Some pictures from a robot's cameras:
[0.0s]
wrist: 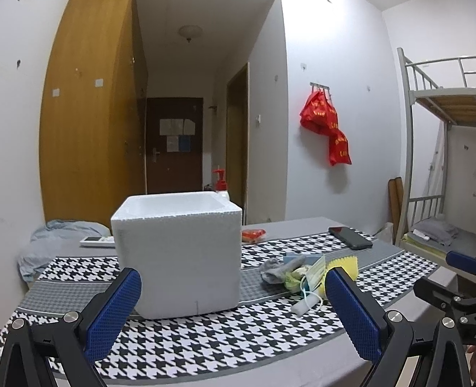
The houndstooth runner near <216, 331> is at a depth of 27 cm.
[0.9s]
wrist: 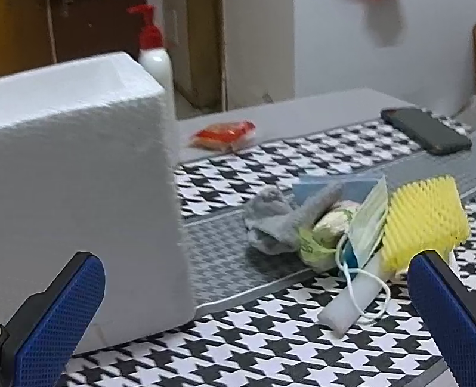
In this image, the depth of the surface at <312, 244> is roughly 26 cm.
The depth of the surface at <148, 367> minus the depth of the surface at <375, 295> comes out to -3 cm.
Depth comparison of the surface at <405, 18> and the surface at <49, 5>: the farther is the surface at <49, 5>.
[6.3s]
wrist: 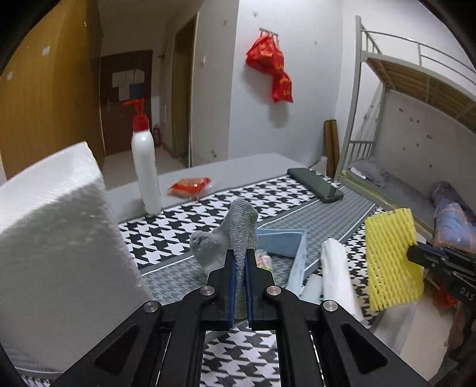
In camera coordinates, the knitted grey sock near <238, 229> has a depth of 12 cm.
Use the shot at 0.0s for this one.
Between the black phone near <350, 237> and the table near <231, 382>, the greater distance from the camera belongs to the black phone.
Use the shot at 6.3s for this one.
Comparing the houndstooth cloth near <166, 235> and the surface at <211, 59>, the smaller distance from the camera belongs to the houndstooth cloth near <166, 235>.
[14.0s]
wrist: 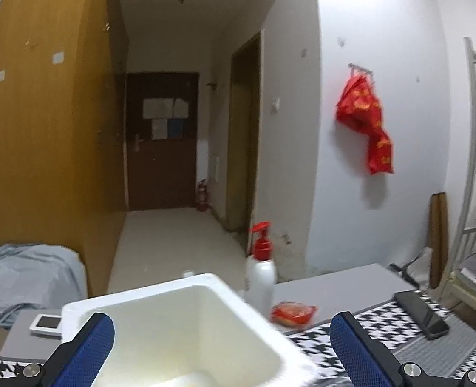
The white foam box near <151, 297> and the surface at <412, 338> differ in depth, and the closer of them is the white foam box near <151, 297>.
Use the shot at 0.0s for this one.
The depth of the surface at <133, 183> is 242 cm.
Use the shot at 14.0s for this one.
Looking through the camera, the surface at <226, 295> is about 25 cm away.
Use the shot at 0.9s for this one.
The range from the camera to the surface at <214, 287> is 28 cm.
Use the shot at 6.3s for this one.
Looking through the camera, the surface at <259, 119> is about 140 cm away.
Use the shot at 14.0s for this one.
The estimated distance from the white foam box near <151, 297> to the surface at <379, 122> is 154 cm.
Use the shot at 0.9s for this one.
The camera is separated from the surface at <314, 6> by 136 cm.
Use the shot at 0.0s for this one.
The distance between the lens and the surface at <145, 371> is 18 cm.
